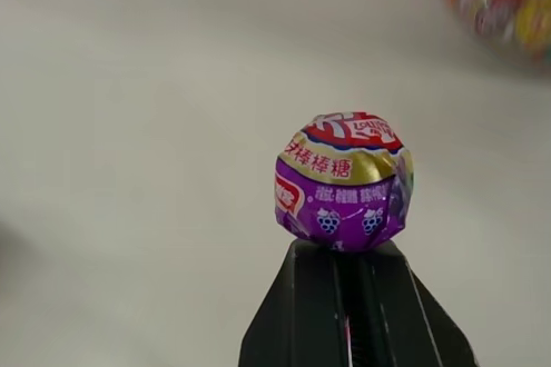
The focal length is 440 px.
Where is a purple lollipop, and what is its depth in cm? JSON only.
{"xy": [342, 194], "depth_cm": 7.8}
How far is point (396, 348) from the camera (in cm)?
6.2
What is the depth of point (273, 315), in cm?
6.9
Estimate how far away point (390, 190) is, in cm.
7.9
